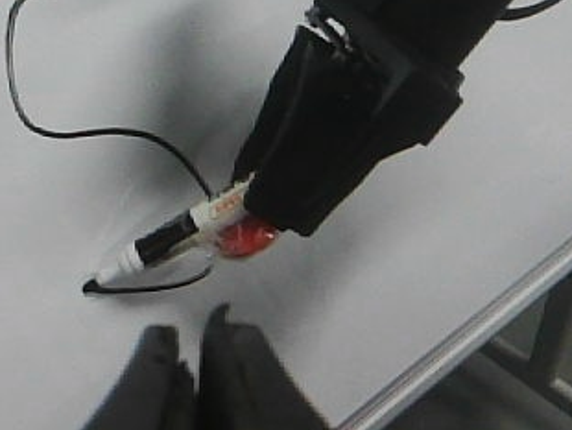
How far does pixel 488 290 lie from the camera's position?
0.55 meters

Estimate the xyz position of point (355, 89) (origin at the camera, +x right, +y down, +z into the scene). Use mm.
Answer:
(25, -46, 337)

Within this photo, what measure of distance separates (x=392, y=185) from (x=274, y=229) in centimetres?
13.7

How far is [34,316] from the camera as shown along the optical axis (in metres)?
0.37

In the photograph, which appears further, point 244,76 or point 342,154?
point 244,76

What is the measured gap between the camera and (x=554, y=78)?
0.56 m

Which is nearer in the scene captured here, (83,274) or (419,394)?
(83,274)

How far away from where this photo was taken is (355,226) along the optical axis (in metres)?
0.48

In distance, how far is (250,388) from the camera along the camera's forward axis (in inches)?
4.04

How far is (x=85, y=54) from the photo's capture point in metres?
0.38

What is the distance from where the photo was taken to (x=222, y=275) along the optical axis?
43.2 centimetres

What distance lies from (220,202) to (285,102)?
49 mm

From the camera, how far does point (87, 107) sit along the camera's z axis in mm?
384

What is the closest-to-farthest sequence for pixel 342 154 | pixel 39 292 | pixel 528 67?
pixel 342 154, pixel 39 292, pixel 528 67

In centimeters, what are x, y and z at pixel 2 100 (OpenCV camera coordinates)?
(-11.6, -4.7, 36.1)

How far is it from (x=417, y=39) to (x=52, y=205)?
0.17 meters

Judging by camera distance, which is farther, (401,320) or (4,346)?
(401,320)

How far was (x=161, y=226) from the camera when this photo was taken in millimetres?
381

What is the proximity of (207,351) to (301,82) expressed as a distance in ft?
0.79

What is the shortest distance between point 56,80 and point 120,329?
113 millimetres

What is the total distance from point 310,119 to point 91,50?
0.11m

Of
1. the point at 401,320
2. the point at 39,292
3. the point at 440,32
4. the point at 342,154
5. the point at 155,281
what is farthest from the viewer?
the point at 401,320

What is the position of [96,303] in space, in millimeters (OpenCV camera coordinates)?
(-83, 39, 392)
